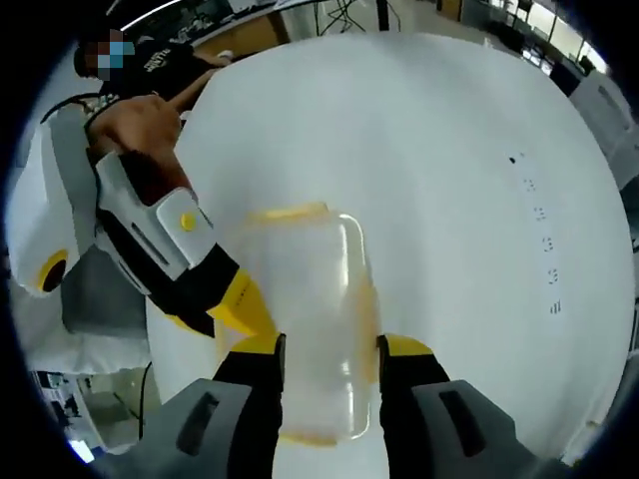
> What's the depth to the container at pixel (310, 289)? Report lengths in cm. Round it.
20 cm
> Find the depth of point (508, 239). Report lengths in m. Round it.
0.18 m
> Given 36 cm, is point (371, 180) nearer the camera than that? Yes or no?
yes
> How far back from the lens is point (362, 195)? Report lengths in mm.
219 mm
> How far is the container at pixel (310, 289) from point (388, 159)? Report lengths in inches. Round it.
7 in
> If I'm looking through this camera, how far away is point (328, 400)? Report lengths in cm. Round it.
17 cm
